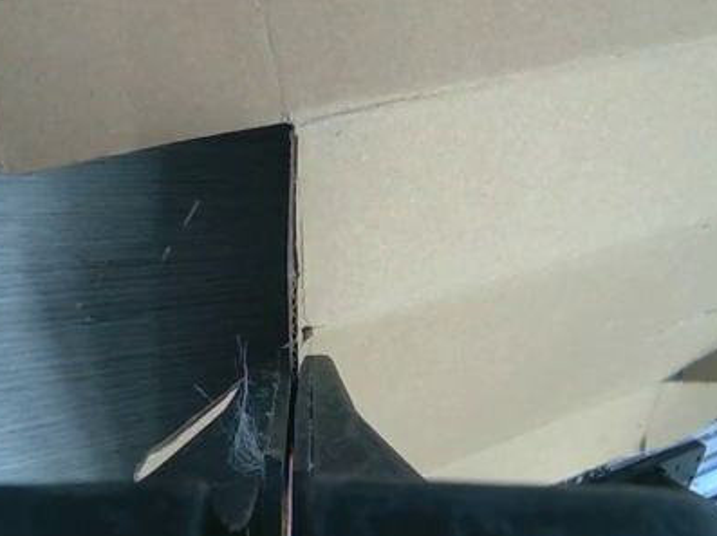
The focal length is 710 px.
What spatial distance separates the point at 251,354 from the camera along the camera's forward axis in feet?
0.96

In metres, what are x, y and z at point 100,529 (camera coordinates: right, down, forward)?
(-0.012, 0.012, 0.032)

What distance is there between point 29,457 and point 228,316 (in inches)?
3.55

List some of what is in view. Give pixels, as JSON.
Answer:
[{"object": "sheet", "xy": [528, 240]}]

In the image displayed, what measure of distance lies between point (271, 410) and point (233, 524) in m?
0.06

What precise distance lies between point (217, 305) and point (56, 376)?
0.214 ft

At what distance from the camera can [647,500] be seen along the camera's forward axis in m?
0.04

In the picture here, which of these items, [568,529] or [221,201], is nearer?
[568,529]

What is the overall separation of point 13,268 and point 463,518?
0.710 ft

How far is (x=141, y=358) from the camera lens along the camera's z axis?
26.0 cm

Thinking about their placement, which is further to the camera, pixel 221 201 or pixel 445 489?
pixel 221 201

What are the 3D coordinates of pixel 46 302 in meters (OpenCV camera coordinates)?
(-0.105, 0.011, 0.228)

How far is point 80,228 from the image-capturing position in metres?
0.23

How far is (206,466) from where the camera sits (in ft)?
0.28

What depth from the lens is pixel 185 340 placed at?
0.27m

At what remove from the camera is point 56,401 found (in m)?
0.24

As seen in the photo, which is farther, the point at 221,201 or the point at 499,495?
the point at 221,201

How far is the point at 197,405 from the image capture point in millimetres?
286
